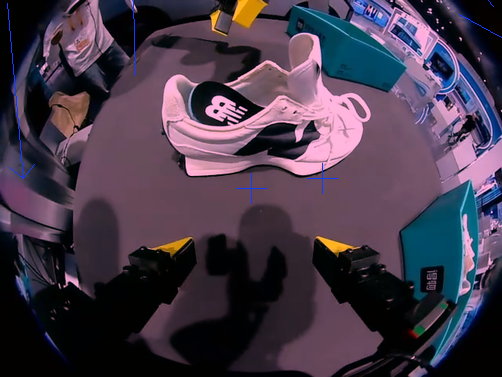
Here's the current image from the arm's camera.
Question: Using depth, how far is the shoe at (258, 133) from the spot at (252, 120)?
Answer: Roughly 1.6 cm in a straight line.

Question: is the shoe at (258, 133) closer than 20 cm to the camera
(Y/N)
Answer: Y

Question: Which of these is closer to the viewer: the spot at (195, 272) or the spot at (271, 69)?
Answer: The spot at (271, 69) is closer to the camera.

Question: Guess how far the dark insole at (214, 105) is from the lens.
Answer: Its depth is about 16.0 cm.

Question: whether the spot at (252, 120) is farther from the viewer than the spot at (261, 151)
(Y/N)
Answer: N

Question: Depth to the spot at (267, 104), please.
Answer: I'd estimate 19.5 cm.

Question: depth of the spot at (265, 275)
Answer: 18.1 cm from the camera.

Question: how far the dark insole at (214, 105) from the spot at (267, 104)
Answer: Looks like 6.9 cm.

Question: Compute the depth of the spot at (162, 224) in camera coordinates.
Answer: Somewhere near 19.2 cm.

